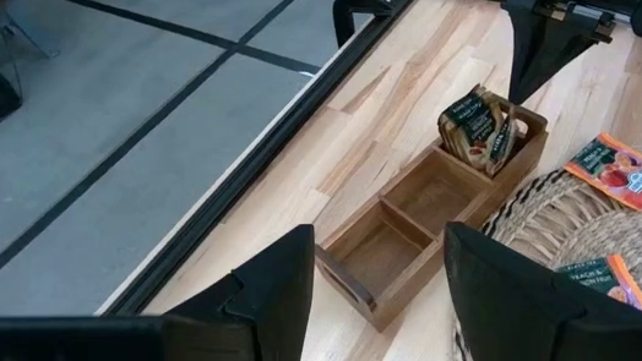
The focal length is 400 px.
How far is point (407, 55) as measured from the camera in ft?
1.771

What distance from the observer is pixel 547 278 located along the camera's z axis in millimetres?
70

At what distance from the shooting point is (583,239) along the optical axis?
33.4 cm

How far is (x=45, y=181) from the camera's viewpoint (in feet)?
6.154

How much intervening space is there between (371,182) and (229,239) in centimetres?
16.2

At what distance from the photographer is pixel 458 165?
361mm

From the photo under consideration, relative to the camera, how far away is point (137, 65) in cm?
229.4

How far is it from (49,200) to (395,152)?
1.853m

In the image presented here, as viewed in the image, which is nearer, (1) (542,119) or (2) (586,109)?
(1) (542,119)

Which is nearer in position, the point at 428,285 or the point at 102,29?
the point at 428,285

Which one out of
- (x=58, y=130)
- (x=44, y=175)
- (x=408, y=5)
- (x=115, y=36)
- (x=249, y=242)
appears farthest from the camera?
(x=115, y=36)

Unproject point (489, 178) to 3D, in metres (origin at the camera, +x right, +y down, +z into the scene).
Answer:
(0.152, -0.002, 0.349)

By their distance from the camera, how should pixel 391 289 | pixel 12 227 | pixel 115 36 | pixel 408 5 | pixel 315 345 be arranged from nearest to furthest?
pixel 391 289 < pixel 315 345 < pixel 408 5 < pixel 12 227 < pixel 115 36

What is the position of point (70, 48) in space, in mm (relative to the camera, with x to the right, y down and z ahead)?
(-1570, -833, 2562)

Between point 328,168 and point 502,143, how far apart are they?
0.187 metres

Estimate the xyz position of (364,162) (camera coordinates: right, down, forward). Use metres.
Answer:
(0.050, -0.021, 0.445)

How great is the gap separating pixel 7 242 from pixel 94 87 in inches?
37.09

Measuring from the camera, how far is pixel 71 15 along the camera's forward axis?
285.1 centimetres

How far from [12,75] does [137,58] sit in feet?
2.640

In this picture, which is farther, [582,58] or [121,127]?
[121,127]

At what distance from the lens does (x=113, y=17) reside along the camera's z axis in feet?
8.883

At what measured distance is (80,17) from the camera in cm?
279.9
